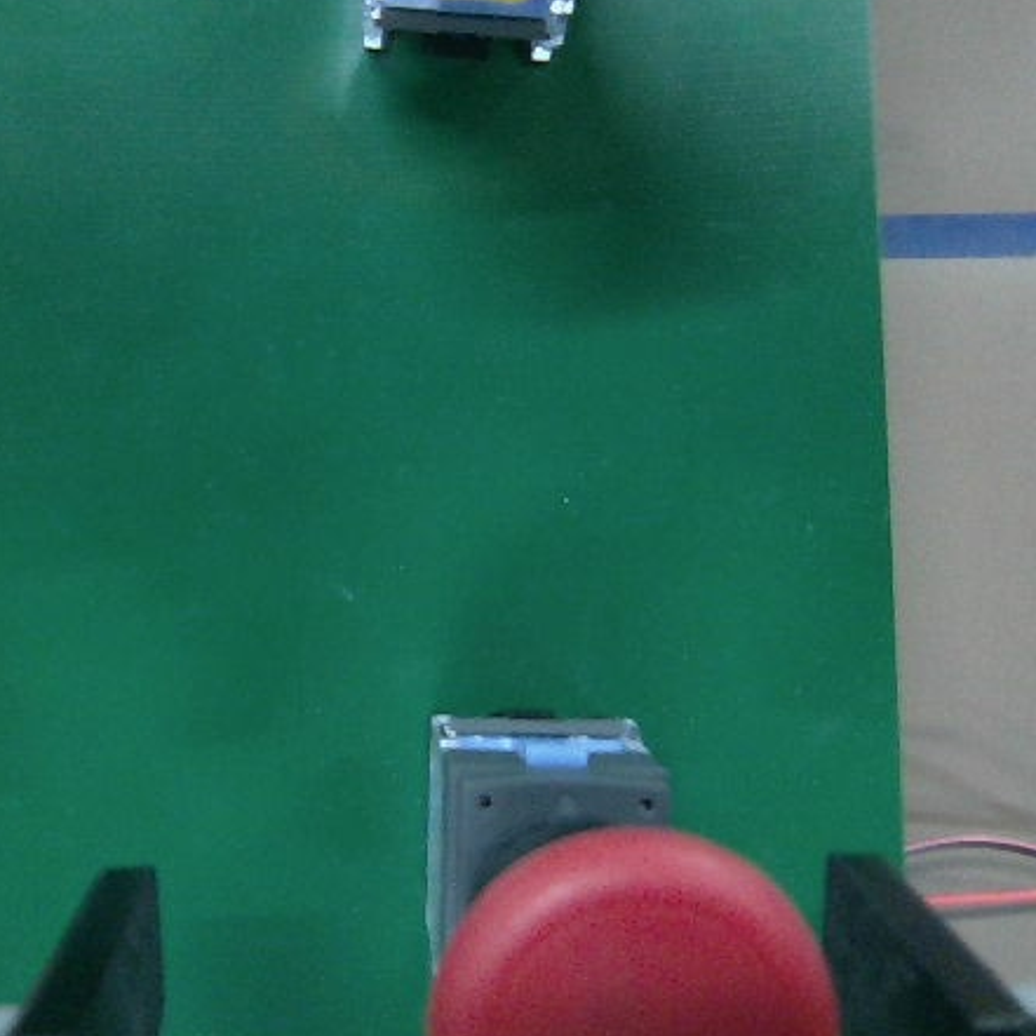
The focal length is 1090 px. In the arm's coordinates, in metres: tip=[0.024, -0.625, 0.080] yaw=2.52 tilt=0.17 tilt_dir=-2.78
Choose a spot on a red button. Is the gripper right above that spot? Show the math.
Red button: pixel (626, 938)
Going straight down, the gripper lands at: (485, 886)
Offset right in the picture ≈ 0.009 m
Offset up in the picture ≈ 0.008 m, after correcting for the viewing angle (in raw pixels, the point is below the landing spot)
Picture right, in the arm's axes = (cos(yaw), sin(yaw)) = (cos(2.52), sin(2.52)) = (-0.813, 0.582)
Picture up, in the arm's axes = (-sin(yaw), cos(yaw)) = (-0.582, -0.813)
Move = offset right × picture right + offset up × picture up = 0.009 × (-0.813, 0.582) + 0.008 × (-0.582, -0.813) = (-0.012, -0.001) m
Goal = tip + move = (0.024, -0.625) + (-0.012, -0.001) = (0.012, -0.626) m
Length of the move = √((-0.012)² + (-0.001)²) = 0.012 m
Lined up (within 0.02 m)? 0.012 < 0.02, so yes
